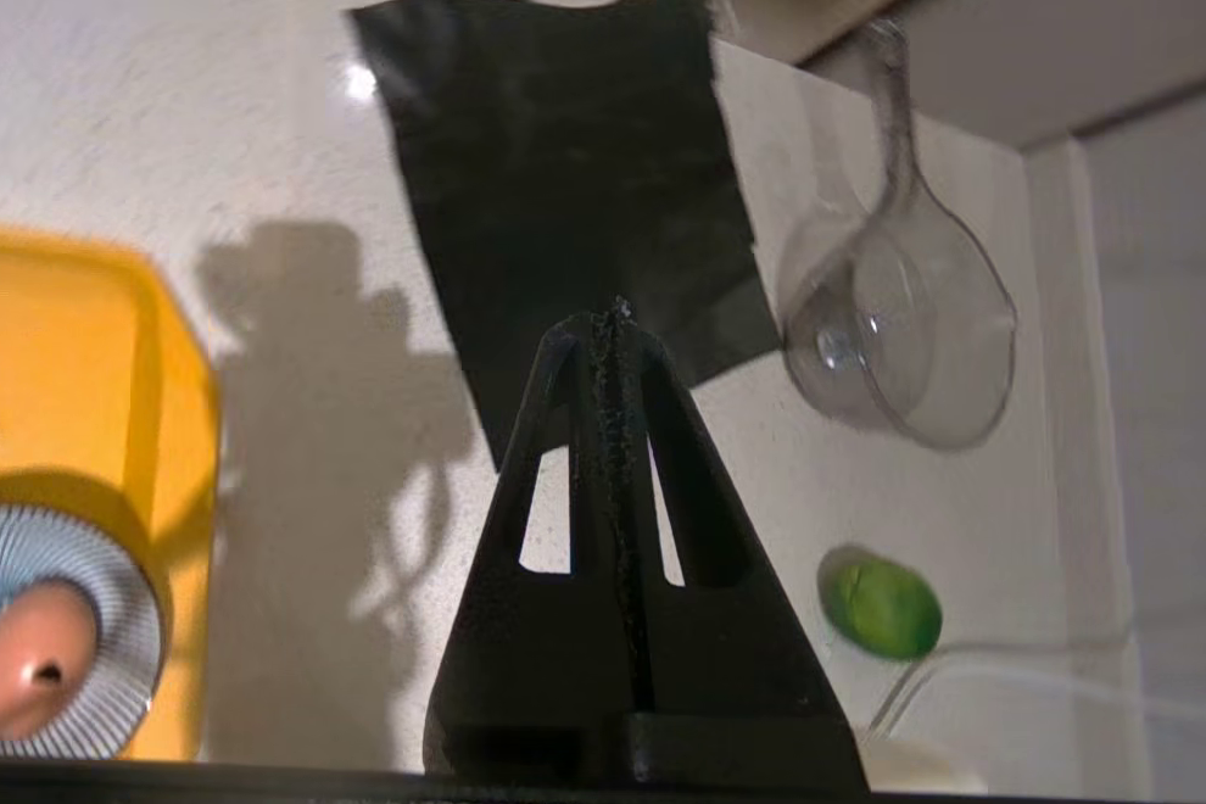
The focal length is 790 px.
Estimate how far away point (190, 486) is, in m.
0.357
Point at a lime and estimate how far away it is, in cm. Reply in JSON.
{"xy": [881, 608], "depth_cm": 50.2}
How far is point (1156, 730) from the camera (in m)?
0.587
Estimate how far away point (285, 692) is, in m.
0.365
